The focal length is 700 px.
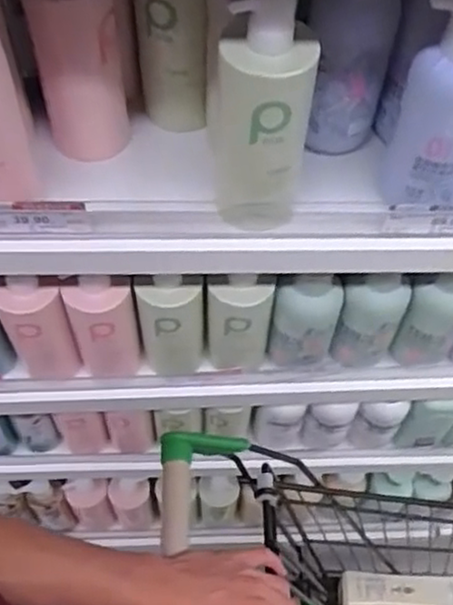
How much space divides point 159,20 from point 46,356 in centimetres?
41.1

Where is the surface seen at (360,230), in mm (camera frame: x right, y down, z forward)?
(129, -68, 675)

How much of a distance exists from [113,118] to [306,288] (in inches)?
10.94

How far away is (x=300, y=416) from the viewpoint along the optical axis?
3.648 ft

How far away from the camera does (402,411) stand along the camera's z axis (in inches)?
42.65

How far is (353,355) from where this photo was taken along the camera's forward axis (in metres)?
0.873

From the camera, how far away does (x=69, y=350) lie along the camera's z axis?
84.8 cm

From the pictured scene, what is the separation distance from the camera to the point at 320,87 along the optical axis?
66.0 cm

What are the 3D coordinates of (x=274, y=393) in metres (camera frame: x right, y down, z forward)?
(0.065, 0.123, 0.927)

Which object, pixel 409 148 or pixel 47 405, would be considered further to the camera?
pixel 47 405

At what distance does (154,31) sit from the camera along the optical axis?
65.4 centimetres

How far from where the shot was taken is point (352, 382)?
0.919 m

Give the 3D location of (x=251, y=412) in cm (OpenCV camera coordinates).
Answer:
(4.0, 17.3, 107.1)

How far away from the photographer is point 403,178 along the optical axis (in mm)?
649

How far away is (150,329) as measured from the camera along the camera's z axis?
2.667ft

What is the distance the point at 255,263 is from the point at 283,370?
26.3 centimetres

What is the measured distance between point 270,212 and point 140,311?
0.705 ft

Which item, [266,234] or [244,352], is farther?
[244,352]

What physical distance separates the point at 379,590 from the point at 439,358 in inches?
14.32

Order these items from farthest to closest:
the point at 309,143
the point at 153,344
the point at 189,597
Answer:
the point at 153,344 > the point at 309,143 > the point at 189,597

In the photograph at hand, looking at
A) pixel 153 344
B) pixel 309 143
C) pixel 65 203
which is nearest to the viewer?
pixel 65 203

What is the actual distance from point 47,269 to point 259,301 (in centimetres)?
24.0

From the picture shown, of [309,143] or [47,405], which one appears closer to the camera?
[309,143]
